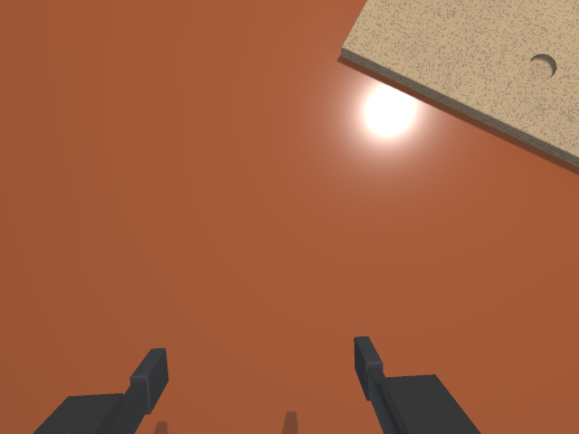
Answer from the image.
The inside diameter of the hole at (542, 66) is 1.7 cm.
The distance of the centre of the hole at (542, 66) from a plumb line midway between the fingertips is 22.0 cm.
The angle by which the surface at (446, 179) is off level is 0°.
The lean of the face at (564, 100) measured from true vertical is 90°.
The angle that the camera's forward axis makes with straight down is 7°.
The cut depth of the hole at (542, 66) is 0.4 cm.
